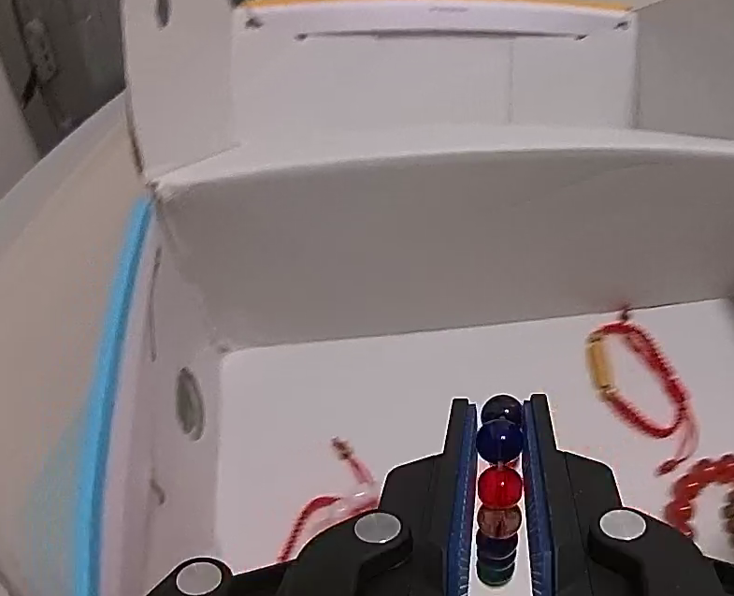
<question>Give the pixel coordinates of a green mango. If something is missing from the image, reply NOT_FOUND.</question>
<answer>NOT_FOUND</answer>
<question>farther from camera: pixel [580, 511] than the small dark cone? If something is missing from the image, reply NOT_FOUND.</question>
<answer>NOT_FOUND</answer>
